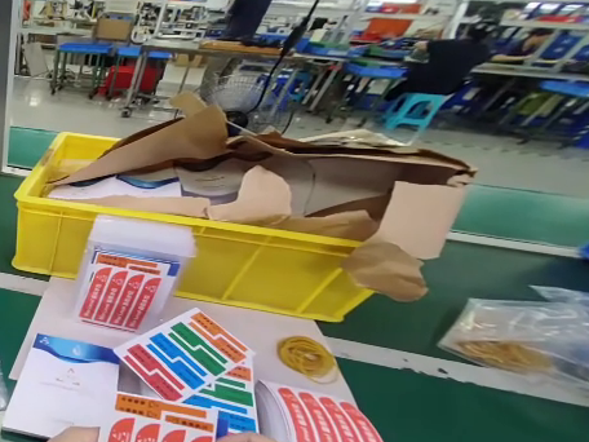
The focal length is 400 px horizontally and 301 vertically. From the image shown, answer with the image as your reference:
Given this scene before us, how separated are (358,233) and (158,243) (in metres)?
0.23

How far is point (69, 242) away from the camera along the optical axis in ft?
1.61

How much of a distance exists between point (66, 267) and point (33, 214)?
12.2 centimetres

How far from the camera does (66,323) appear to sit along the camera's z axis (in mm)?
443

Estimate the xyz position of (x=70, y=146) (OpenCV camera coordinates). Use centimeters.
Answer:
(-35.6, -19.6, 70.8)

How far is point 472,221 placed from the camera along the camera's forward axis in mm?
1467

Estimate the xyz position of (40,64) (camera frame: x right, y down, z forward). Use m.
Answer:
(-2.674, -2.658, 4.506)

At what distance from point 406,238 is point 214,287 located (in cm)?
22.2

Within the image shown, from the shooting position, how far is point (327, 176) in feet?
2.28

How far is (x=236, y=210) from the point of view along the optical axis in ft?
1.79

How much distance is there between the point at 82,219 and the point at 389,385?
43.1 centimetres

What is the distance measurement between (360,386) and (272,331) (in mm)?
109

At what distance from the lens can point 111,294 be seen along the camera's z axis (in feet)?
1.49

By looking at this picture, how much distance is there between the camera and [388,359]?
0.65 m

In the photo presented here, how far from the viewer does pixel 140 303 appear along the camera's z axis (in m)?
0.47

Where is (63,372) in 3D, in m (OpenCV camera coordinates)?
(-0.196, 0.206, 0.368)

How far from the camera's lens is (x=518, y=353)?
2.488 ft
